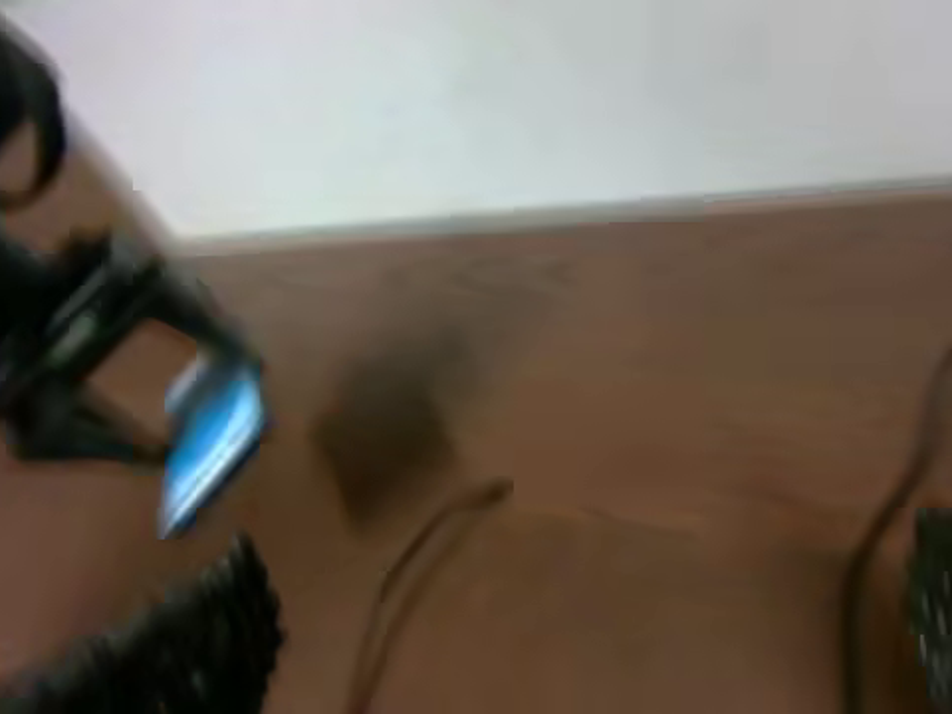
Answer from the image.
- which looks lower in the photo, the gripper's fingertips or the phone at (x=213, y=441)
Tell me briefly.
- The gripper's fingertips are lower in the photo.
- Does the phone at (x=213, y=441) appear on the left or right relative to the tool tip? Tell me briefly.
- The answer is left.
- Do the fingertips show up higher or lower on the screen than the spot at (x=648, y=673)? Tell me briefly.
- In the photo, the fingertips appear higher than the spot at (x=648, y=673).
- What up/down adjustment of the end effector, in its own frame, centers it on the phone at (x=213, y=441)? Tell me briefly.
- The gripper should go 11.5cm down.
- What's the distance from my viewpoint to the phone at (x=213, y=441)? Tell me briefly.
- Depth: 34.5cm.
